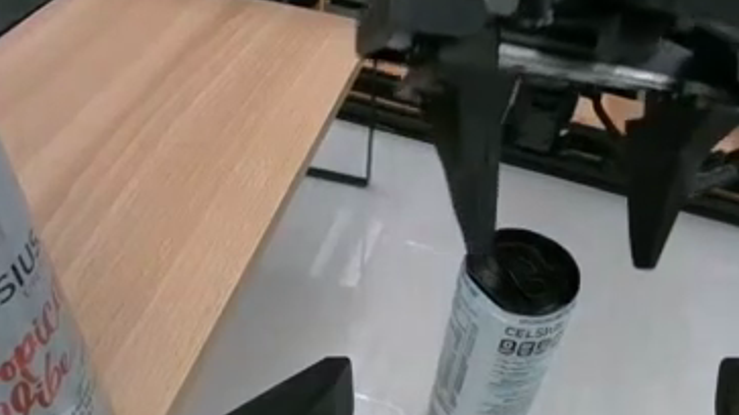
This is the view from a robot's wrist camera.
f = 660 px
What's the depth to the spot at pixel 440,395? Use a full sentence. The camera is separated from the spot at pixel 440,395 by 13.3 in.
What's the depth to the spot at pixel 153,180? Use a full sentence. The camera is separated from the spot at pixel 153,180 by 13.4 in.
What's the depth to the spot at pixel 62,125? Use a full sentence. The camera is separated from the spot at pixel 62,125 by 14.4 in.
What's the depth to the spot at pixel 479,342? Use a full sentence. The camera is separated from the spot at pixel 479,342 by 11.0 in.
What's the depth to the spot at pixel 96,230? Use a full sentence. The camera is separated from the spot at pixel 96,230 by 12.3 in.
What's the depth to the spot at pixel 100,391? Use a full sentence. The camera is separated from the spot at pixel 100,391 by 8.7 in.
